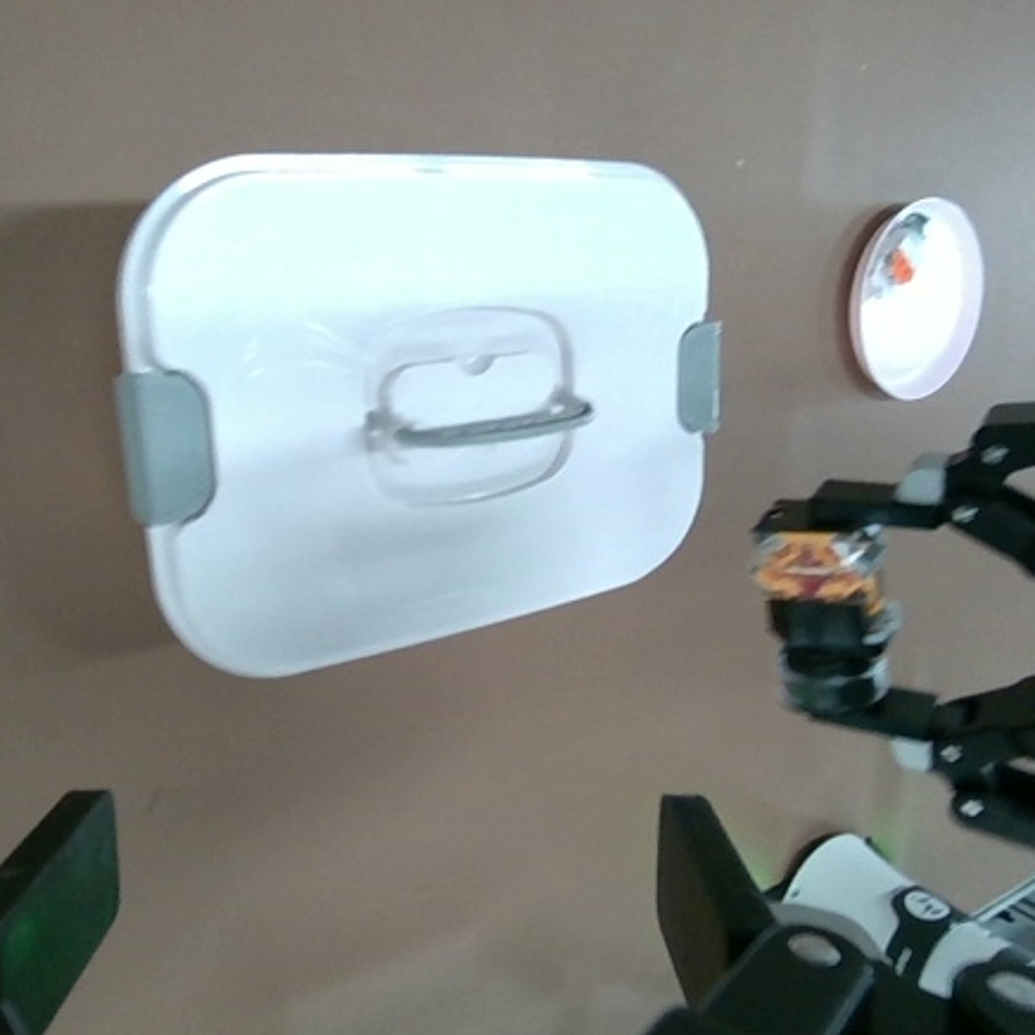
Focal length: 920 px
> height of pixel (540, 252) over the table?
about 153 mm
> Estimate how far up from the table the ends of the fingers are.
about 414 mm
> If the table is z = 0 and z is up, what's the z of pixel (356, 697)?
about 0 mm
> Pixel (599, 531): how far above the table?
about 151 mm
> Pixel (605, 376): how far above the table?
about 154 mm
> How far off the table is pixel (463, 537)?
about 152 mm
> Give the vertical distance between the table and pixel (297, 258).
about 156 mm
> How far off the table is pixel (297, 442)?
about 154 mm
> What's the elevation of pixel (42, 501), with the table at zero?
about 0 mm
